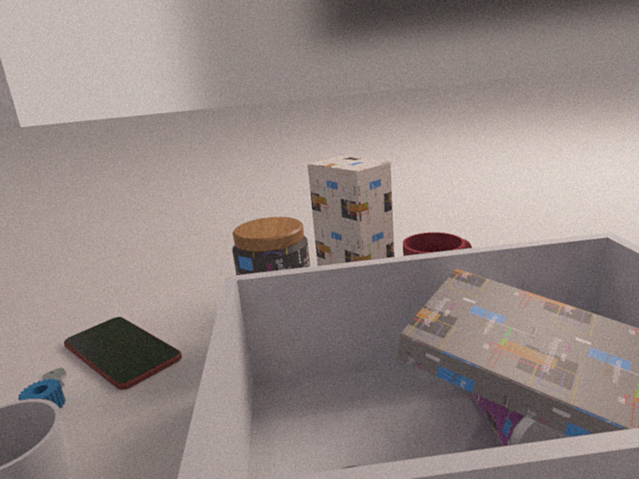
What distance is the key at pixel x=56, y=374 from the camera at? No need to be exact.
54 cm.

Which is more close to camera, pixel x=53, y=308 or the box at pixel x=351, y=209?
The box at pixel x=351, y=209.

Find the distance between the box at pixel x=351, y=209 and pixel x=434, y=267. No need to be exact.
17 cm.

